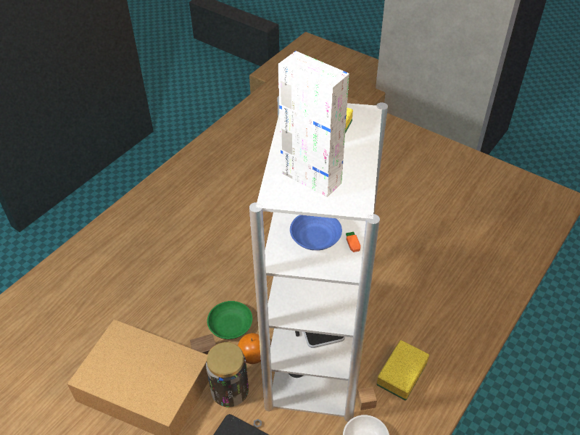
In terms of distance to the camera, between the block at 366,398 and the bowl at 315,232 the larger belongs to the block.
The vector from the block at 366,398 to the point at 436,40 has a length of 1.61 m.
The depth of the sponge at 402,370 is 1.40 m.
